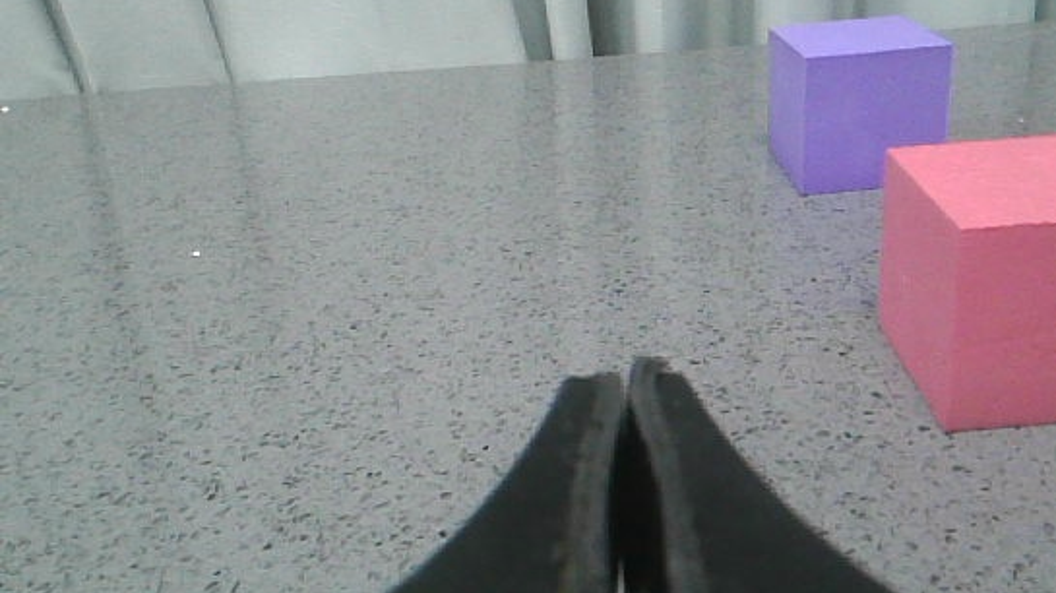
The purple cube at column 859, row 86 measures eight centimetres across.
Of the purple cube at column 859, row 86 and the pinkish-red cube at column 1039, row 258, the camera is closer to the pinkish-red cube.
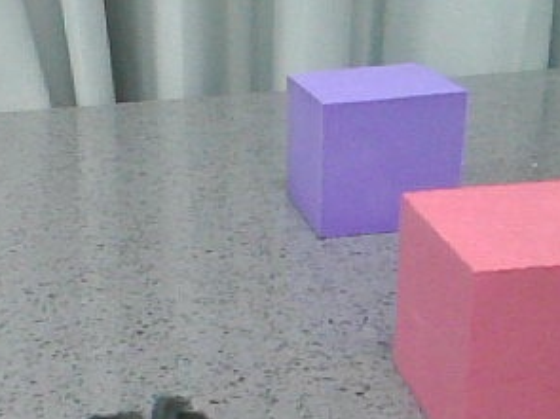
Of the purple cube at column 376, row 131 and the pinkish-red cube at column 553, row 302, the camera is closer to the pinkish-red cube.
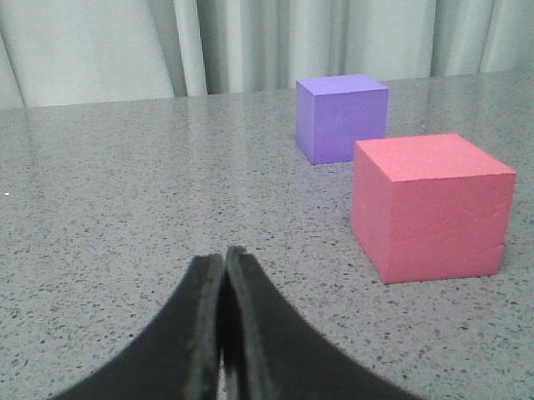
Of the purple cube at column 340, row 109 and the pinkish-red cube at column 432, row 196, the camera is closer to the pinkish-red cube.
